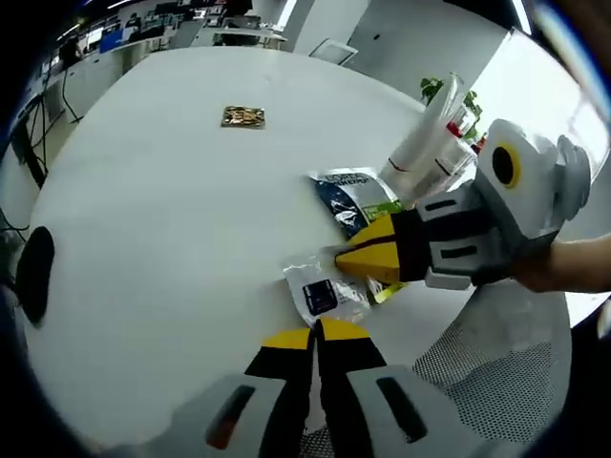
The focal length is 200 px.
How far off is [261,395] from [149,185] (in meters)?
0.203

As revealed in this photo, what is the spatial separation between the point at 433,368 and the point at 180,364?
22.7cm

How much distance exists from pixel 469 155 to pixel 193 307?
0.315 meters

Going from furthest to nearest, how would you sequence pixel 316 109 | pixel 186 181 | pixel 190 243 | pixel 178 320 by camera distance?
pixel 316 109 → pixel 186 181 → pixel 190 243 → pixel 178 320

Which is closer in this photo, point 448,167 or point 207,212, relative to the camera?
point 207,212

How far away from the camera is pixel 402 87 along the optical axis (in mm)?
2092

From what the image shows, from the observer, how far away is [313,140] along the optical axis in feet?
0.898

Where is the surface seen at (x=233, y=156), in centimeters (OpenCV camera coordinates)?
(-8.7, -8.2, 20.7)

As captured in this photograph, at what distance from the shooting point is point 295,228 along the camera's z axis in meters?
0.183

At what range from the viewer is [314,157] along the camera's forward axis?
0.823 feet

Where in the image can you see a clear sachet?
[324, 290]

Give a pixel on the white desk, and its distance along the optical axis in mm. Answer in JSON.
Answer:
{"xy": [143, 209], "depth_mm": 138}

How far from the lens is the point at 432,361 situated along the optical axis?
146 millimetres

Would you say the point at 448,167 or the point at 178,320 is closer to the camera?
the point at 178,320

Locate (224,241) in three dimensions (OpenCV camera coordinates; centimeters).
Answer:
(-6.9, 1.1, 15.3)

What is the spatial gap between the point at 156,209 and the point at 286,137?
0.623 feet

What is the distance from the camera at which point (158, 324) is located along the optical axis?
10.0 cm

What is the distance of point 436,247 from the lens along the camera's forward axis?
0.371ft

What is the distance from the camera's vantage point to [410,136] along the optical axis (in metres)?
0.217
